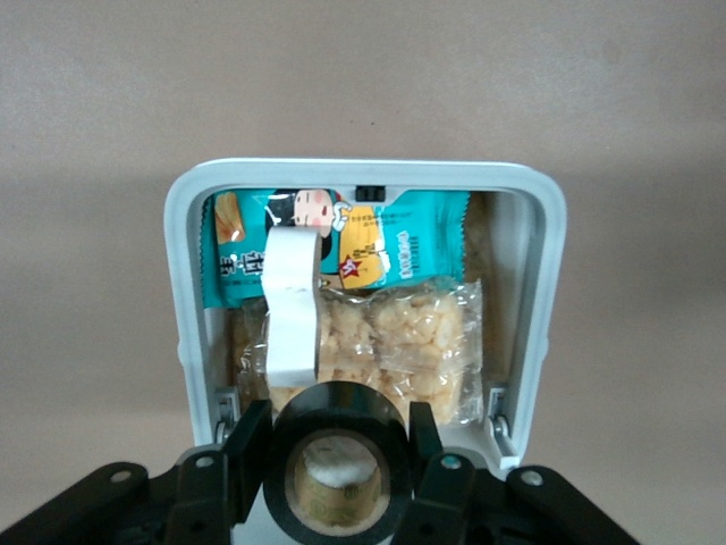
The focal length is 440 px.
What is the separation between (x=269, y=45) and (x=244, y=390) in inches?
7.49

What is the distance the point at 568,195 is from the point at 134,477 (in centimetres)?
27.8

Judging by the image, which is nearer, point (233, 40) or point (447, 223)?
point (447, 223)

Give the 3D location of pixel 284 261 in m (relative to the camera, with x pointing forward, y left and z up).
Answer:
(0.162, 0.030, 0.006)

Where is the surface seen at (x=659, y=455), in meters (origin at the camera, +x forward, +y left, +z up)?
(0.353, -0.238, -0.145)

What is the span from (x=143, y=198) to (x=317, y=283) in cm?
16.5

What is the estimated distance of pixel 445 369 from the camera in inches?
7.40

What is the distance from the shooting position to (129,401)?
313 mm

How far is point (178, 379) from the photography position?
1.016 feet

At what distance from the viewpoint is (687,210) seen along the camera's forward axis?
29.1 centimetres

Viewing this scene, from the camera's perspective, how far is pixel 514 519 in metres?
0.102

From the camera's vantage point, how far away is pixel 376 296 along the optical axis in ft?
0.593

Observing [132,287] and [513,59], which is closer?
[513,59]

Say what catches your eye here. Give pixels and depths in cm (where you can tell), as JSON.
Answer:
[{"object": "open bin", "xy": [188, 285], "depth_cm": 16.2}, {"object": "black tape ring", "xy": [337, 463]}]

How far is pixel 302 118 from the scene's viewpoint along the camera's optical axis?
26.2cm

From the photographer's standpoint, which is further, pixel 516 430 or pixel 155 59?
pixel 155 59

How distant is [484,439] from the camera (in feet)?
0.650

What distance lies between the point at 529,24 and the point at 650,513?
1.303ft
